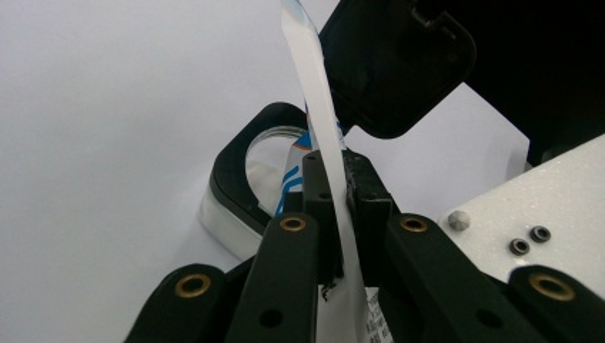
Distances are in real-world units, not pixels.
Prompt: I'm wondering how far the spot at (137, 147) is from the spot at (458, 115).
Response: 14.4 inches.

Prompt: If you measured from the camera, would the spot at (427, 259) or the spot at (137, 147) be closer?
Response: The spot at (427, 259).

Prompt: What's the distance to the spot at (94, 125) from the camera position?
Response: 8.6 inches.

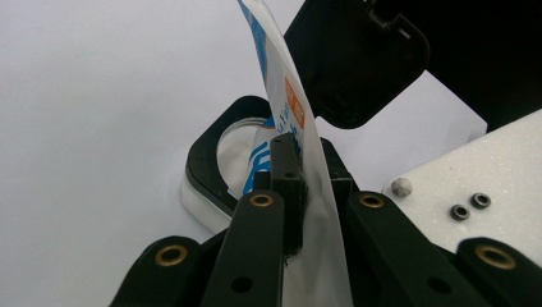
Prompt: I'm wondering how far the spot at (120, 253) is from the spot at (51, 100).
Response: 5.2 inches.

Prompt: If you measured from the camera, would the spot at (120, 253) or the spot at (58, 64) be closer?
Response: The spot at (120, 253).

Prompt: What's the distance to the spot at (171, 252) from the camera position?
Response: 2.4 inches.

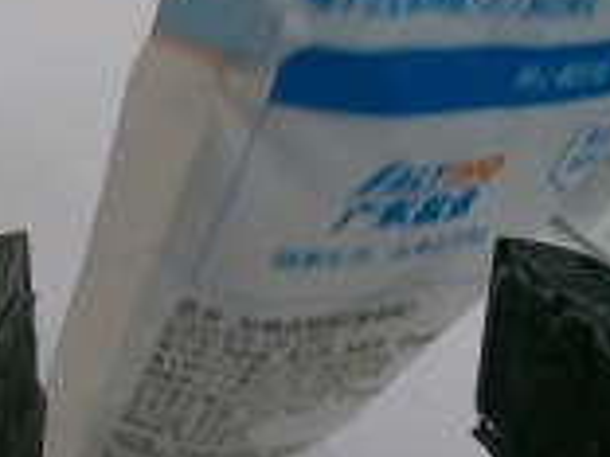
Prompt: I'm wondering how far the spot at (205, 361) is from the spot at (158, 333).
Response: 0.4 inches.

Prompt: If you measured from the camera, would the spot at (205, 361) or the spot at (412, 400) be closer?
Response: The spot at (205, 361).

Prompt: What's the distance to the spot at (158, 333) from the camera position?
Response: 4.6 inches.

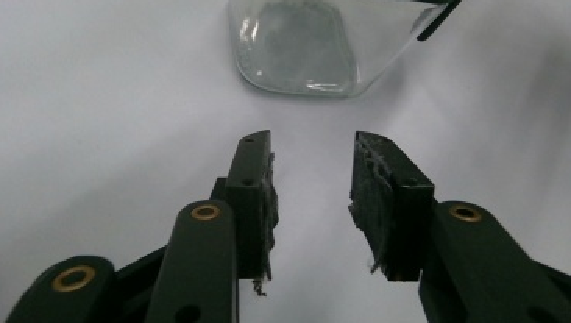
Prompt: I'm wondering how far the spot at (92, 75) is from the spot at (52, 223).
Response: 2.4 inches.

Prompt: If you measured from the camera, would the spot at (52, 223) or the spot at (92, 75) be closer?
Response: The spot at (52, 223).

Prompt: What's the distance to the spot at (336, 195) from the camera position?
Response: 6.0 inches.

